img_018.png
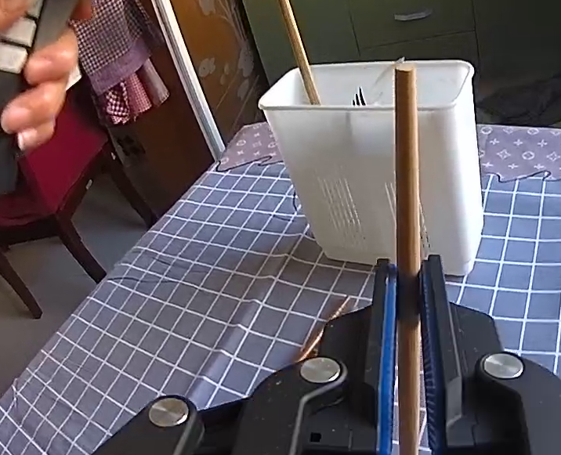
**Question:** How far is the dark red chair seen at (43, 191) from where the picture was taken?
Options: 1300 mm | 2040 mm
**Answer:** 1300 mm

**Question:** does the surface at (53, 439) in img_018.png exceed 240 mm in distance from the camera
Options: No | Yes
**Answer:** Yes

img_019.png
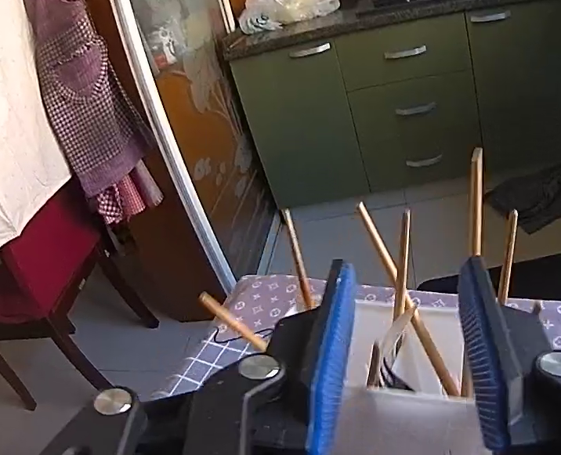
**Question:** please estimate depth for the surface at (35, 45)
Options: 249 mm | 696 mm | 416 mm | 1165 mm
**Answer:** 1165 mm

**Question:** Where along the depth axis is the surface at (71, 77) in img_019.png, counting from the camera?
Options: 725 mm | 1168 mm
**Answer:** 1168 mm

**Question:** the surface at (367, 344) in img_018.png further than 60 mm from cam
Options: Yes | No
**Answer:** Yes

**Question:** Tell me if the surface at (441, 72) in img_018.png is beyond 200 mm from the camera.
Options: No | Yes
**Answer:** Yes

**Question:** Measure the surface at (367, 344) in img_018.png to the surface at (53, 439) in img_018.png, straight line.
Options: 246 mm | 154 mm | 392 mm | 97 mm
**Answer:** 392 mm

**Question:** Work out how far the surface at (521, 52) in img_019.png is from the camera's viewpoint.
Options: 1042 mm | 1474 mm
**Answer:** 1474 mm

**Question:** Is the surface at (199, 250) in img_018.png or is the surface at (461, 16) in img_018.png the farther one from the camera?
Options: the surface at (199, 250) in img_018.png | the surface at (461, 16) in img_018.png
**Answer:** the surface at (461, 16) in img_018.png

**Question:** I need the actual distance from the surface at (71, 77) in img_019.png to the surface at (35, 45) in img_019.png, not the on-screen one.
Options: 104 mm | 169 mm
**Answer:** 169 mm

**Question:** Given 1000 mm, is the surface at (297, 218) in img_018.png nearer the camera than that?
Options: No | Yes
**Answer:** Yes

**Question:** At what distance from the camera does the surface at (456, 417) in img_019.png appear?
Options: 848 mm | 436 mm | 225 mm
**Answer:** 225 mm

